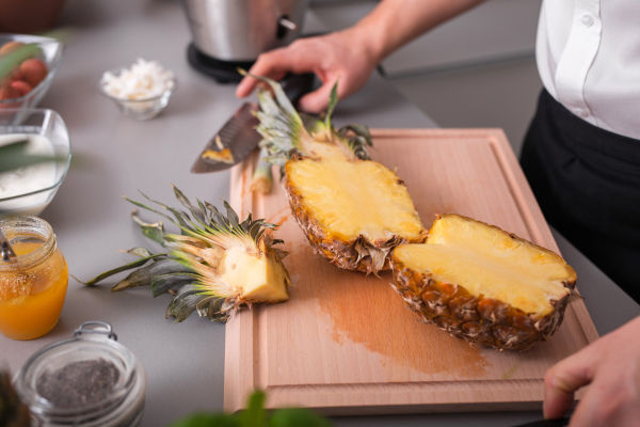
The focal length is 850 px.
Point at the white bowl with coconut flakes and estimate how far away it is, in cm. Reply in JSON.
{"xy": [140, 89], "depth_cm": 81.9}
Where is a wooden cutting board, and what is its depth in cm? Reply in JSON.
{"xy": [371, 318], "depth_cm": 62.4}
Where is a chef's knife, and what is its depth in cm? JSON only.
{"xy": [243, 130], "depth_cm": 78.0}
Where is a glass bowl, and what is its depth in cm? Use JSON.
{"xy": [141, 104], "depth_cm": 81.0}
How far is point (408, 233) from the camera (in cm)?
65.3
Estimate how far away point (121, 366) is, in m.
0.537
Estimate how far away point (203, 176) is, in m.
0.764
